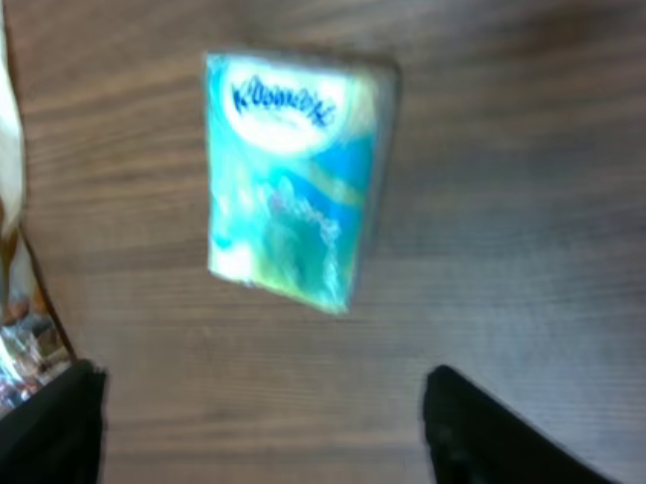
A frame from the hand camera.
wrist camera: gripper needs up or down to point at the teal packet at 300,109?
Up.
What left-right shift would put the TCP in line with the teal packet at 300,109?
Right: 6 millimeters.
how far do the fingers have to go forward to get to the teal packet at 300,109
Roughly 59 millimeters.
